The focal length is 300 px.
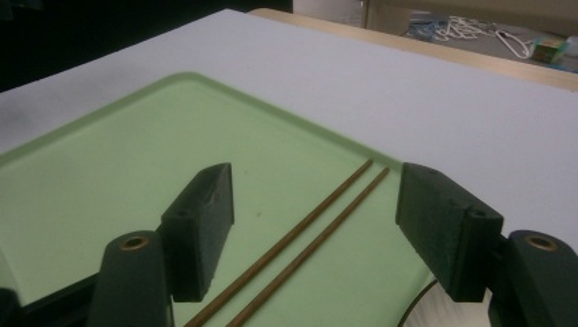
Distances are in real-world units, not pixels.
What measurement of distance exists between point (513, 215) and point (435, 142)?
0.303 feet

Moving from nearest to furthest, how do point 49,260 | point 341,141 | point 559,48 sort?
point 49,260, point 341,141, point 559,48

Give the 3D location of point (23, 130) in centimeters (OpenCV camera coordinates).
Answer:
(-30.7, -3.9, 34.2)

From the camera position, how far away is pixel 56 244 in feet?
0.735

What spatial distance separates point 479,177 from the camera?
24.8cm

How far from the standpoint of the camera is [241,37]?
503 millimetres

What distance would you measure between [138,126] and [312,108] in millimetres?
199

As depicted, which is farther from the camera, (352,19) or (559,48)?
(352,19)

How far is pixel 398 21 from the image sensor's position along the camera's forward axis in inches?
71.66

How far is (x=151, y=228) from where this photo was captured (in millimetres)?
231

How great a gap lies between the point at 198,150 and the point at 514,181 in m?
0.283

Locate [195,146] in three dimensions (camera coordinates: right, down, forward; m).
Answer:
(-0.094, -0.017, 0.301)

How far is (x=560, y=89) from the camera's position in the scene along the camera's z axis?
0.335 m

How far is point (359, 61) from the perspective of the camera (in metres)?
0.414

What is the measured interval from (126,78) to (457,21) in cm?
227.4

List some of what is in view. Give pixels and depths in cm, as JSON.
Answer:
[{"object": "chopsticks", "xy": [341, 188], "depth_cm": 24.3}, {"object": "tray", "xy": [137, 164], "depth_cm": 28.7}]

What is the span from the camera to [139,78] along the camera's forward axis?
42.0 centimetres

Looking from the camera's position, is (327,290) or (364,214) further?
(364,214)
